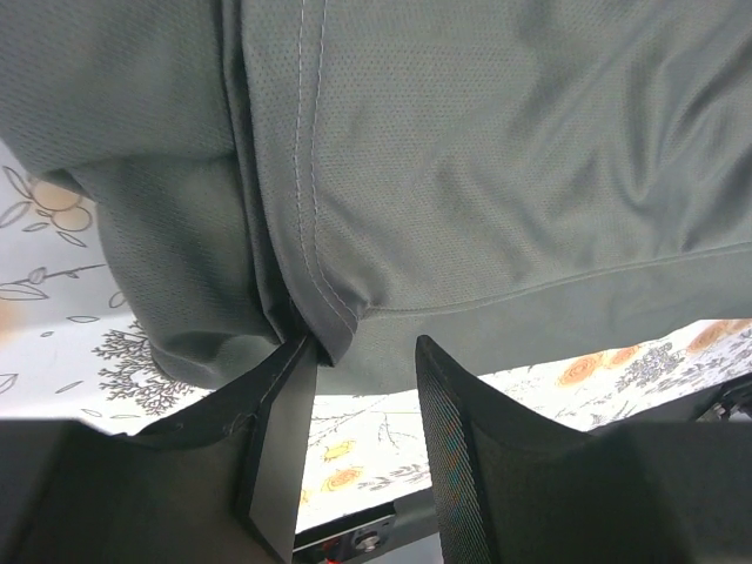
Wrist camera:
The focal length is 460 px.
> Quick one: fingertip distance to the grey cloth seen at column 510, row 181? Reply in plain English.
Distance from the claw tips to the grey cloth seen at column 510, row 181 is estimated at 0.081 metres.
